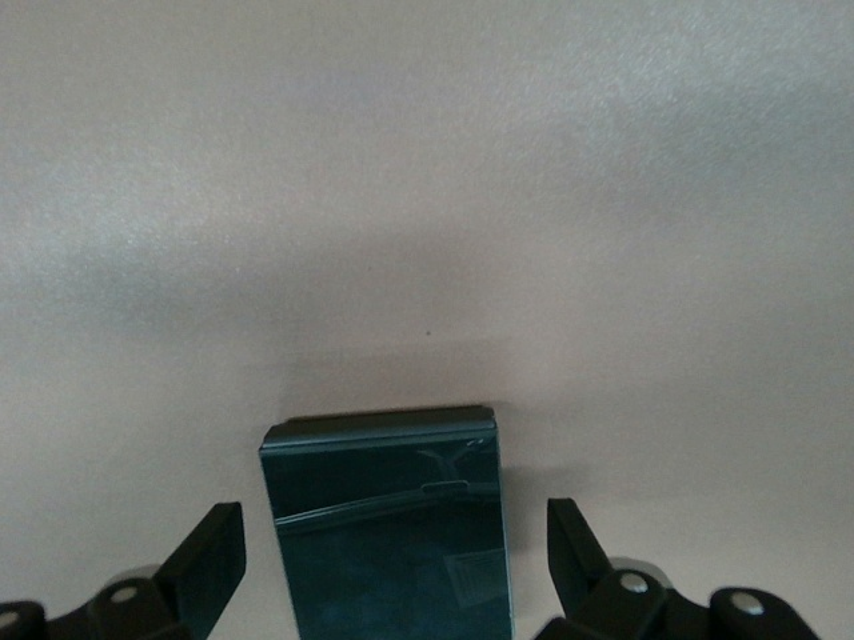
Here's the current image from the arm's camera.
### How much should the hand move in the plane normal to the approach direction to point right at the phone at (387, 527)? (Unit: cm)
left by 0.2 centimetres / down by 0.2 centimetres

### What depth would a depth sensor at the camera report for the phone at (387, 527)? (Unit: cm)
15.7 centimetres

